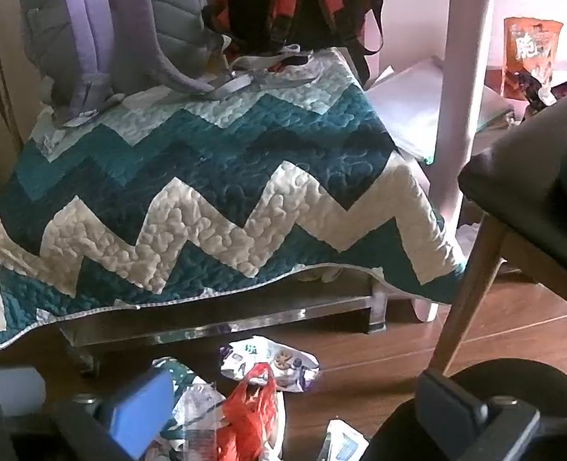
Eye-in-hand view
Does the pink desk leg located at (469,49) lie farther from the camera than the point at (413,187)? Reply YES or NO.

NO

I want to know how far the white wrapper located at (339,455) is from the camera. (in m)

The camera is separated from the white wrapper located at (339,455) by 0.630 meters.

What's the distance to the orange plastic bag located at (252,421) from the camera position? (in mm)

The orange plastic bag located at (252,421) lies at roughly 660 millimeters from the camera.

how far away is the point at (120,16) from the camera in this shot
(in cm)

From the lens, the point at (120,16) is about 61.7 centimeters away.

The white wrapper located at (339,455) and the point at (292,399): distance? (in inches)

The actual distance between the white wrapper located at (339,455) and the point at (292,399) is close to 5.3 inches.

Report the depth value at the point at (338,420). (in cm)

The z-distance from the camera to the point at (338,420) is 66.3 centimeters.

